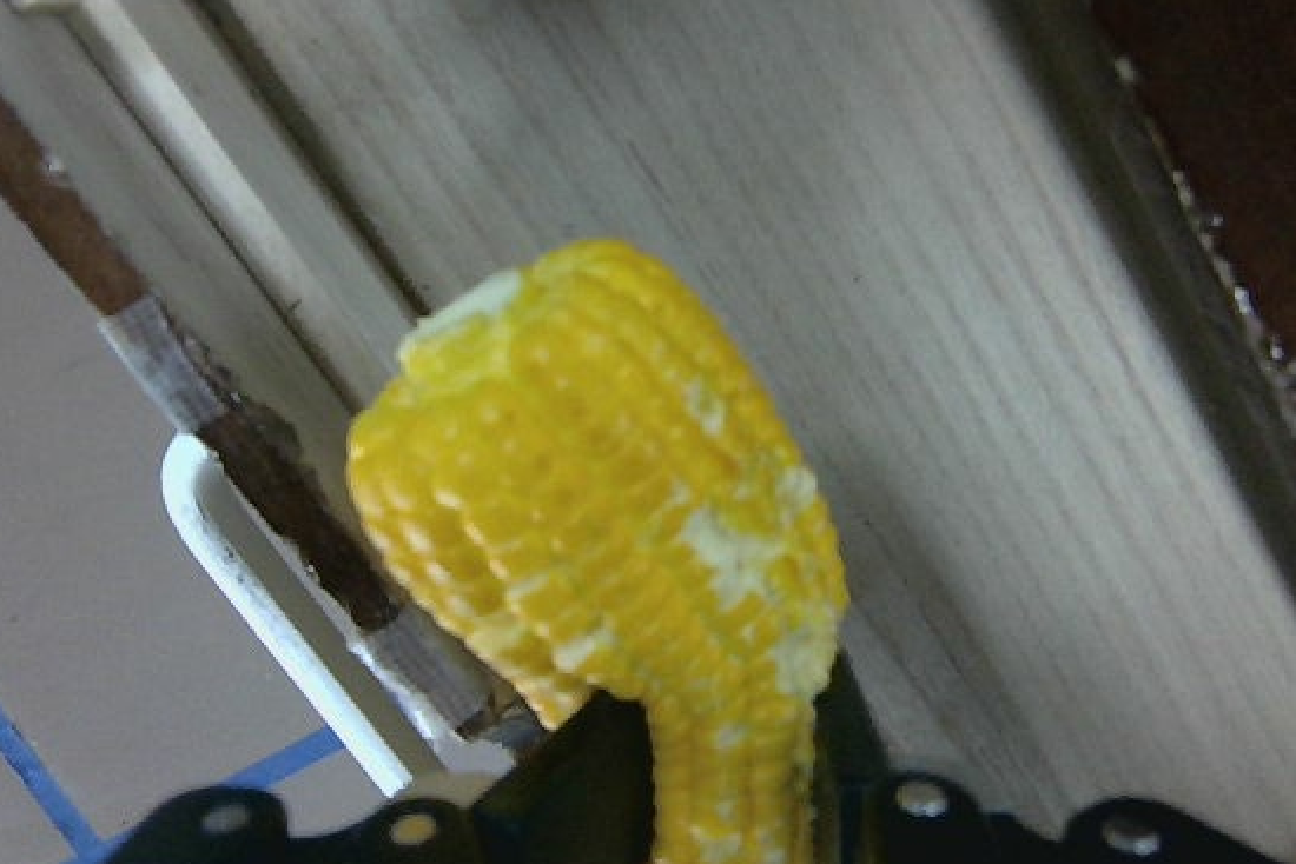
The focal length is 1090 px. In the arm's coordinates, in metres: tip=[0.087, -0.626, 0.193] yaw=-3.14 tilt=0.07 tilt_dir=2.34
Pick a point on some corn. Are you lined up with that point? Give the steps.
Corn: pixel (580, 479)
Spot straight below the gripper: (715, 711)
Error right in the image ~ -0.019 m
Error up in the image ~ 0.042 m
Image right, in the arm's axes = (cos(yaw), sin(yaw)) = (cos(-3.14), sin(-3.14)) = (-1.000, -0.002)
Image up, in the arm's axes = (-sin(yaw), cos(yaw)) = (0.002, -1.000)
Move = error right * image right + error up * image up = -0.019 * (-1.000, -0.002) + 0.042 * (0.002, -1.000) = (0.019, -0.042) m
Target = tip + move = (0.087, -0.626) + (0.019, -0.042) = (0.106, -0.668) m
Length of the move = sqrt(0.019**2 + (-0.042)**2) = 0.046 m
Lined up (within 0.02 m)? 0.046 >= 0.02, so no
